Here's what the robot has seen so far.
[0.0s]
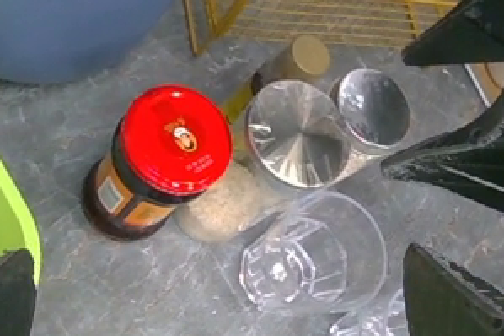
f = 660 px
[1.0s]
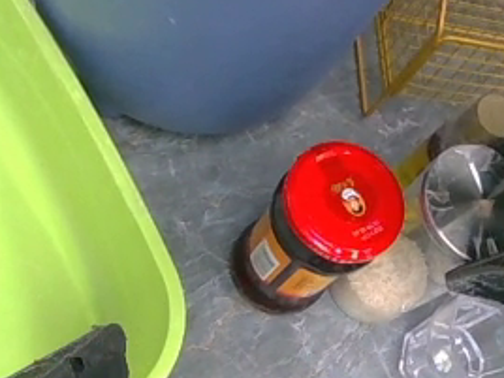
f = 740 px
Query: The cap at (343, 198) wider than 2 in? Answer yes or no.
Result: yes
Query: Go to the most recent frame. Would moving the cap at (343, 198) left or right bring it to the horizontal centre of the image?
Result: left
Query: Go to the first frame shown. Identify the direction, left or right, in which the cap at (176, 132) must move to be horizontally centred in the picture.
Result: right
